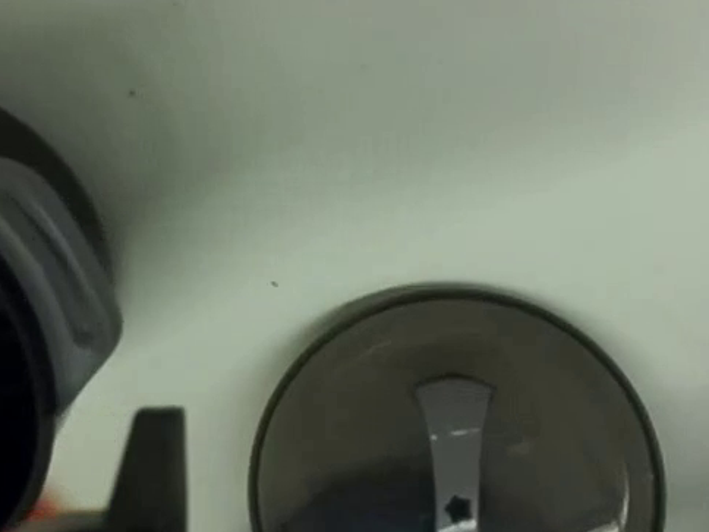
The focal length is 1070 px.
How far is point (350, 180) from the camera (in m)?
0.289
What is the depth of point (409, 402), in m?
0.305
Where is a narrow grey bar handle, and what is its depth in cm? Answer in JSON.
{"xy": [453, 400], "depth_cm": 29.6}
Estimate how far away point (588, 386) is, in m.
0.295
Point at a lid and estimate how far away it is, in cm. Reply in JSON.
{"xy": [453, 477], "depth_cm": 29.7}
